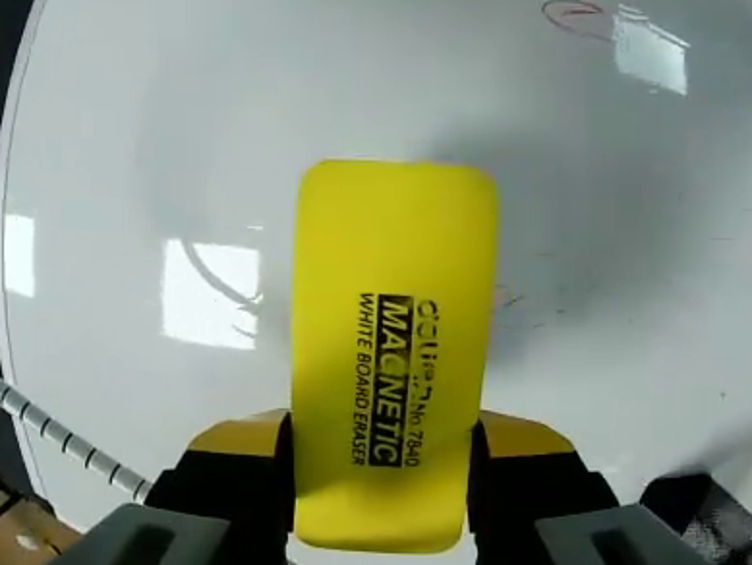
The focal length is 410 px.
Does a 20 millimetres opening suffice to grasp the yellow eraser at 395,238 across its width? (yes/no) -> no
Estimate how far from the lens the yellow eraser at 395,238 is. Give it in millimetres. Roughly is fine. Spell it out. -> eighty-nine millimetres
